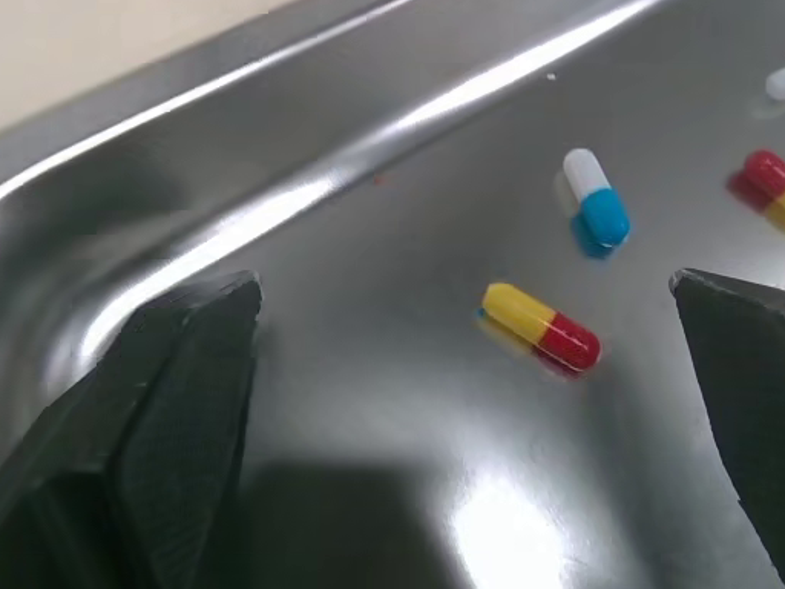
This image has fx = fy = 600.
**Question:** Estimate the physical length of the red-yellow capsule at (523, 315) from the picture. I need it in centimeters.
**Answer:** About 2.3 centimeters

**Question:** From the paired blue-white capsule at (601, 207), how far is the red-yellow capsule at (523, 315) in centimeters?
**Answer:** About 2.9 centimeters

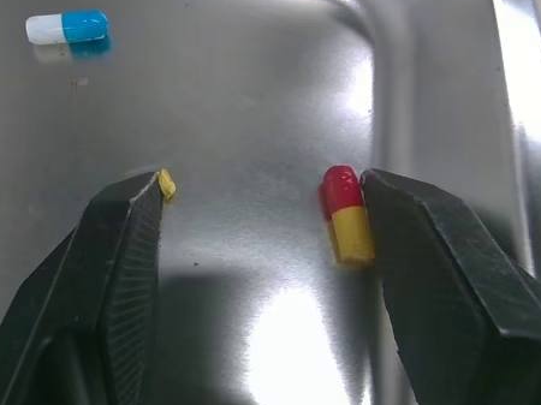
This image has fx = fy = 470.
**Question:** Estimate the physical length of the paired blue-white capsule at (70, 28) from the picture. I need it in centimeters.
**Answer:** About 2.0 centimeters

**Question:** From the paired blue-white capsule at (70, 28), how far is the red-yellow capsule at (343, 194) in centimeters?
**Answer:** About 7.7 centimeters

